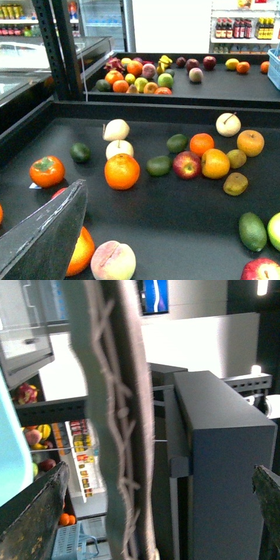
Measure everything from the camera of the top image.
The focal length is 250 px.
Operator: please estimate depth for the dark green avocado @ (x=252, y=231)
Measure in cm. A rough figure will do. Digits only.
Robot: 53
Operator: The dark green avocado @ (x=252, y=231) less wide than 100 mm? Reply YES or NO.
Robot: YES
